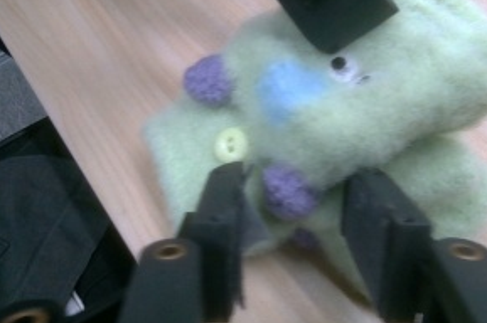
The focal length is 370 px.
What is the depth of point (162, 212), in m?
0.141
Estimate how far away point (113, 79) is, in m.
0.176
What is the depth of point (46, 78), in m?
0.181
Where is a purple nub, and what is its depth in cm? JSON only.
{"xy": [287, 192], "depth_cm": 9.0}
